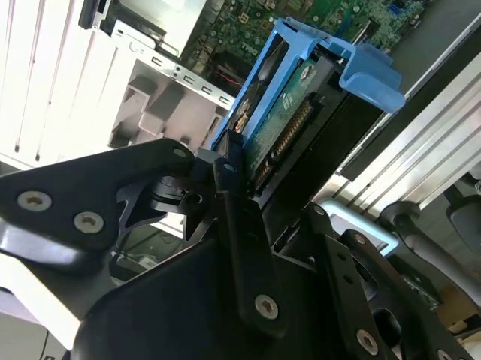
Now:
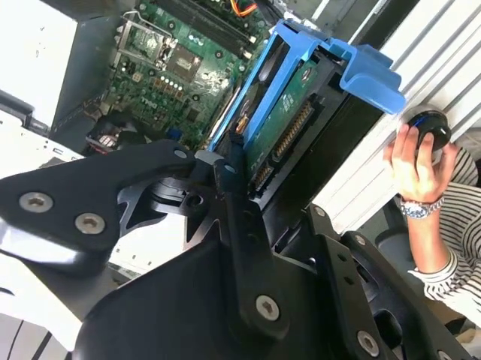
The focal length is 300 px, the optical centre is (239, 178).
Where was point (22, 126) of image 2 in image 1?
[155, 49]
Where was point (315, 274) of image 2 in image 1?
on the gripper
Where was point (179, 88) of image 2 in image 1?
hidden
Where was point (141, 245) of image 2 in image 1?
hidden
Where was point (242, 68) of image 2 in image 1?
[356, 9]
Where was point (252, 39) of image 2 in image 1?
out of view
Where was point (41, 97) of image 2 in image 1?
[179, 16]
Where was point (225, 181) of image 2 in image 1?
on the gripper
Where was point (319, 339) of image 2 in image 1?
on the gripper
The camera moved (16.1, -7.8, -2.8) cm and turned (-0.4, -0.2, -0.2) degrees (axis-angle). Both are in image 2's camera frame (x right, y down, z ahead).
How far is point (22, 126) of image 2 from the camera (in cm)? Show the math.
Match in image 1: (155, 49)
Lens distortion: small
With the camera's turn undone = (155, 49) rotated by (0.4, 0.2, 0.2) degrees = (156, 46)
Parallax in x = 156 - 22 = 134 px
Pixels from centre = 156 - 239 = -83 px
Depth = (focal length * move right - pixels from centre * move ahead) / parallax = (300 * 16.1 - (-83) * (-2.8)) / 134 = (4830 - 232.4) / 134 = 4597.6 / 134 = 34.3 cm
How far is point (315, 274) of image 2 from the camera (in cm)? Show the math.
Match in image 1: it moves with the camera, so can't triangulate
Estimated depth ≈ 9.0 cm
